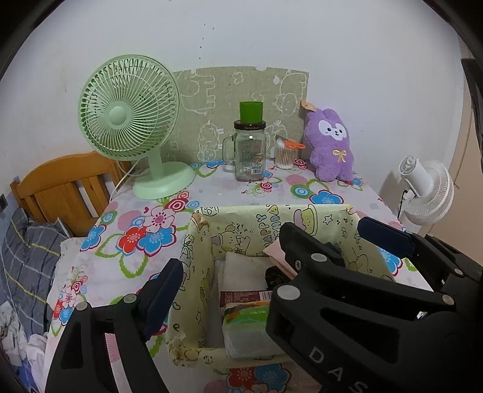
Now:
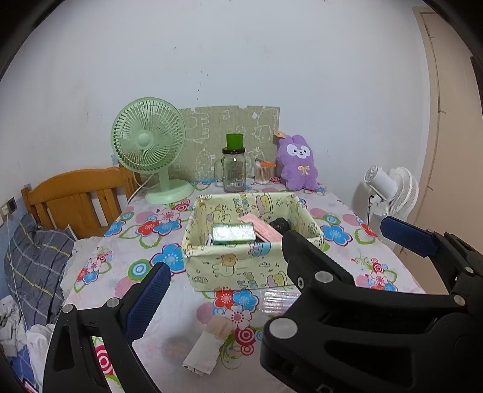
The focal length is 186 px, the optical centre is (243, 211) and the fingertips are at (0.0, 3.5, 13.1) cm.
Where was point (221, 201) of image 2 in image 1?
[235, 217]
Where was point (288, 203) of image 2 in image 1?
[340, 221]
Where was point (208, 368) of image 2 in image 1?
out of view
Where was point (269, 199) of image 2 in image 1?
[315, 214]
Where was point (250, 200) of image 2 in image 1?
[284, 216]
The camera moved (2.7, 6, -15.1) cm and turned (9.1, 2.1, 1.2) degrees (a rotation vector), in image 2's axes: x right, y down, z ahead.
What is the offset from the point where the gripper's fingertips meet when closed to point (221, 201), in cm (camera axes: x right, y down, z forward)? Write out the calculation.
Same point in image 1: (235, 217)
Lens distortion: small
Corrected for the turn = (235, 217) rotated by (-9.1, -2.1, -1.2) degrees = (228, 247)
Shift in y = 247 - 201 = 46 px
Pixels from centre = 247 - 211 = 36 px
Depth = (focal length * move down - pixels from centre * move ahead) / shift = (186 * 6 - 36 * (-15.1)) / 46 = (1116 - (-543.6)) / 46 = 1659.6 / 46 = 36.1 cm
Right of the camera = (x - centre x) * depth / focal length = (221 - 243) * 36.1 / 186 = -4.3 cm
Down from the camera = (y - centre y) * depth / focal length = (201 - 211) * 36.1 / 186 = -1.9 cm
Offset = (right, down, depth) - fingertips = (-4.3, -1.9, 36.1) - (0.0, 3.5, 13.1) = (-4.3, -5.4, 23.0) cm
Would closing now pinch that exact spot? no
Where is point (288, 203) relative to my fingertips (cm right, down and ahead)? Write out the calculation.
Same point in image 1: (340, 221)
Lens distortion: too large to triangulate
Estimated depth: about 36.8 cm
Right of the camera: about 9.1 cm
Down from the camera: about -1.5 cm
Offset = (right, down, depth) - fingertips = (9.1, -1.5, 36.8) - (0.0, 3.5, 13.1) = (9.1, -5.0, 23.7) cm
Would closing now pinch that exact spot? no
